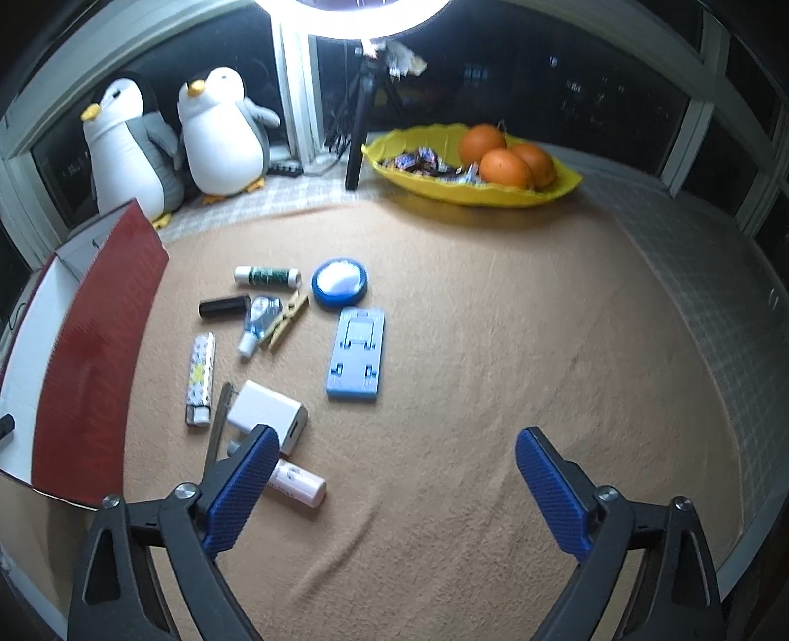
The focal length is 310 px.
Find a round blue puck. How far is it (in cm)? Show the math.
Pixel: (340, 282)
Edge pixels: (311, 290), (367, 276)
Size in the image = √((367 − 311)² + (290 − 276)²) = 58 px
Real size ≈ 5.0 cm
Distance from the camera = focal length × real size / size in the image = 310 × 5.0 / 58 = 26.7 cm
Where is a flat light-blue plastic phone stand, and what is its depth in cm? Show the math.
Pixel: (355, 353)
Edge pixels: (332, 351), (381, 356)
Size in the image = √((381 − 332)² + (356 − 351)²) = 49 px
Real size ≈ 3.8 cm
Distance from the camera = focal length × real size / size in the image = 310 × 3.8 / 49 = 24.0 cm
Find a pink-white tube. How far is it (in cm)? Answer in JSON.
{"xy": [295, 481], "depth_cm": 16.5}
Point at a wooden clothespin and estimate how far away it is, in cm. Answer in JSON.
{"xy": [289, 318], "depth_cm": 24.0}
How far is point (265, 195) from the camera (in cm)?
37.3
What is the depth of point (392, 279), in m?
0.28
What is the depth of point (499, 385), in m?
0.22
